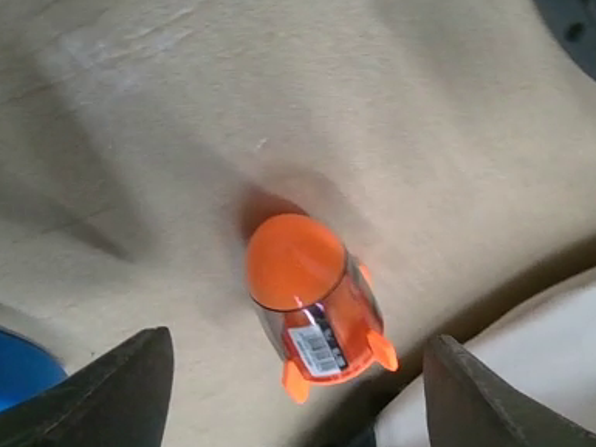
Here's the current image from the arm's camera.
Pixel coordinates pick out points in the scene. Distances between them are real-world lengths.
Q: distance between the point at (361, 395) and the point at (513, 290)? A rough figure will do. Say it as you would aloud.
Seventy-two millimetres.
Work out how far the point at (522, 316) is from the camera's viewpoint. A rough figure will do. Say it as you would aloud.
Two hundred ten millimetres.
distance the point at (522, 316) and the point at (322, 158)
A rough figure will do. Say it as you would aloud.
Ninety-nine millimetres.
Which would the camera see as farther away: the point at (426, 47) or the point at (361, 395)?
The point at (361, 395).
Estimate, in the real 3D scene, the distance from the point at (161, 175) to the point at (426, 47). A rough figure will do. Say it as you would aloud.
Sixty-one millimetres.
Depth estimate for the point at (513, 290), please. A rough figure will do. Say it as you would aloud.
Two hundred twenty-nine millimetres.
Depth reading at the point at (449, 413)? A rough figure will do. Say it as you would aloud.
One hundred thirteen millimetres.
